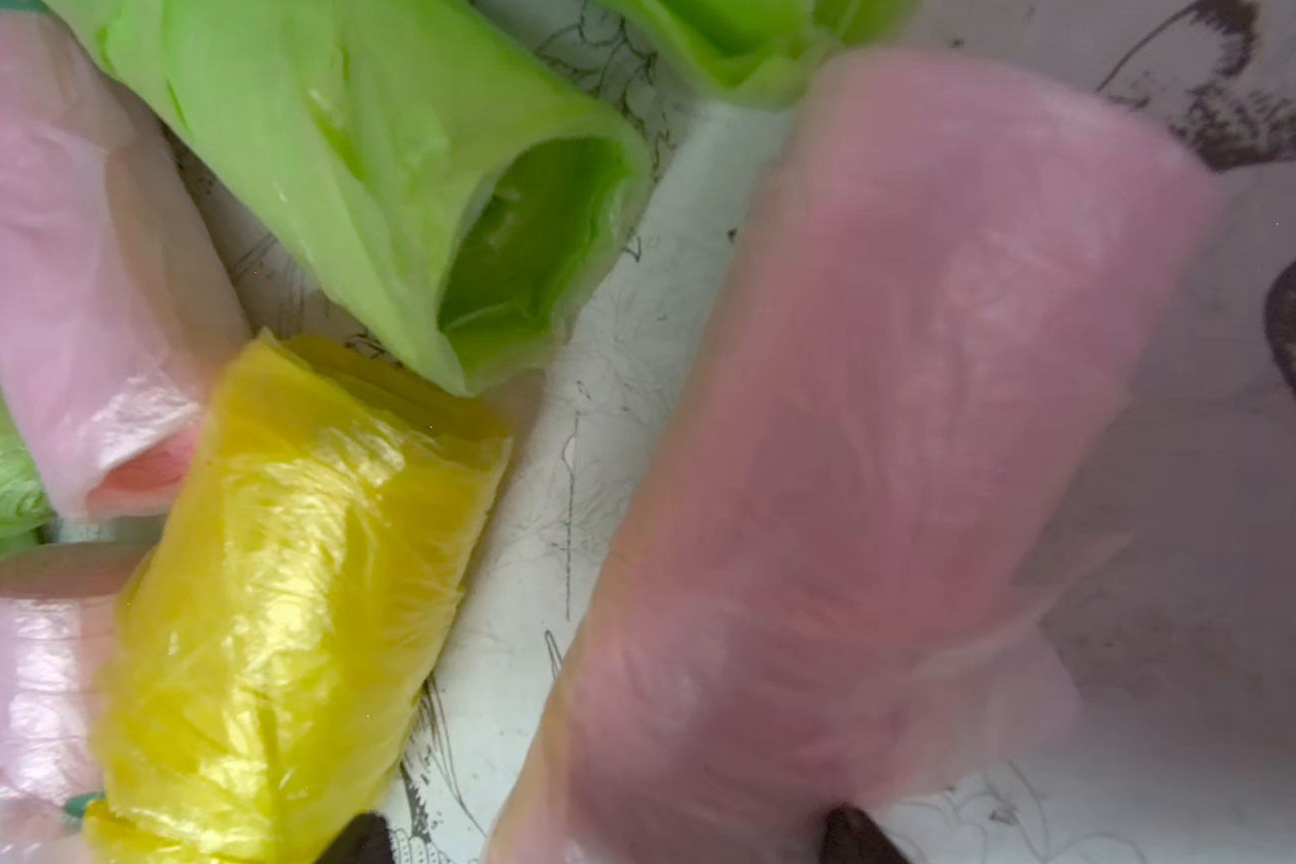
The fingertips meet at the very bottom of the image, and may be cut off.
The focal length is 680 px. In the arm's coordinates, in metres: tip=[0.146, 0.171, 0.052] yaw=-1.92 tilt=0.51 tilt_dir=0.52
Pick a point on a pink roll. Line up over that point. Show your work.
Pink roll: pixel (858, 452)
Where the gripper would land: (615, 843)
Offset right in the picture ≈ 0.029 m
Offset up in the picture ≈ 0.054 m
Picture right, in the arm's axes = (cos(yaw), sin(yaw)) = (cos(-1.92), sin(-1.92)) = (-0.342, -0.940)
Picture up, in the arm's axes = (-sin(yaw), cos(yaw)) = (0.940, -0.342)
Move = offset right · picture right + offset up · picture up = 0.029 · (-0.342, -0.940) + 0.054 · (0.940, -0.342) = (0.041, -0.046) m
Target = tip + move = (0.146, 0.171) + (0.041, -0.046) = (0.187, 0.125) m
Length of the move = √(0.041² + (-0.046)²) = 0.062 m
Lined up before the move (within 0.02 m)? 0.062 ≥ 0.02, so no
